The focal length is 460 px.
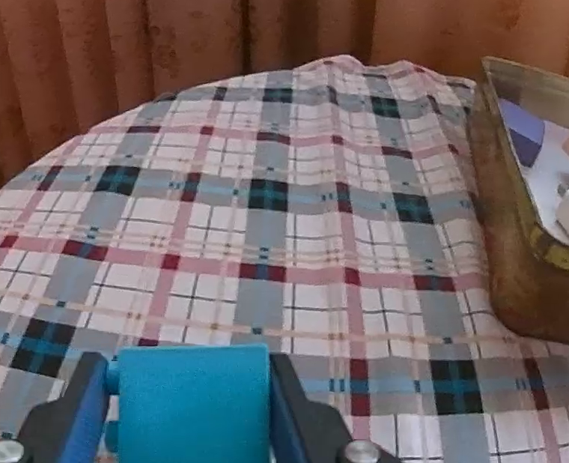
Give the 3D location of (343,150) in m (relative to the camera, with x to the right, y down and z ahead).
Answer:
(0.036, -0.048, 0.274)

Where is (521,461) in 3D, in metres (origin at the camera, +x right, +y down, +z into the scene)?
(0.095, 0.083, 0.141)

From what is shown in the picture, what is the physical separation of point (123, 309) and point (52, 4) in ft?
2.181

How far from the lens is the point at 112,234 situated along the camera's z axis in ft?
0.677

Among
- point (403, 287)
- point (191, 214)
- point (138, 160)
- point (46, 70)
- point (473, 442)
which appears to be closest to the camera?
point (473, 442)

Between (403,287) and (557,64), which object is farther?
(557,64)

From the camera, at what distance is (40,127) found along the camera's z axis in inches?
30.11

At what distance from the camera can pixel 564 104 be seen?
0.295 m

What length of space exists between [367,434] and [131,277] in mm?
117

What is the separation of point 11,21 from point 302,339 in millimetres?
758

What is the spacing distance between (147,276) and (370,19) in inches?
15.97

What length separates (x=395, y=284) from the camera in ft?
0.670

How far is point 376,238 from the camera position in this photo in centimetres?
22.6

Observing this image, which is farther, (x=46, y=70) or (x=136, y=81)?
(x=46, y=70)

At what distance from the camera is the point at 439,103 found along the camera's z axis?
1.070 ft

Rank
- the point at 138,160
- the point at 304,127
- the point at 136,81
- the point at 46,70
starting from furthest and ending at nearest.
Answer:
1. the point at 46,70
2. the point at 136,81
3. the point at 304,127
4. the point at 138,160

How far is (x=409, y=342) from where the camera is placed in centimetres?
18.0

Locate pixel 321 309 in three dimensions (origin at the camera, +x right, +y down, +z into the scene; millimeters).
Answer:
(16, 32, 190)

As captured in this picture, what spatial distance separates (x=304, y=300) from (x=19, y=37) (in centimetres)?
73.5

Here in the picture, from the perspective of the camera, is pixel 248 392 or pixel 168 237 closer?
pixel 248 392

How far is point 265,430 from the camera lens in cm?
9.1

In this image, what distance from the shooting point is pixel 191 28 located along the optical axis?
0.507 metres

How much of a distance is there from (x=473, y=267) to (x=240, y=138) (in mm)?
154
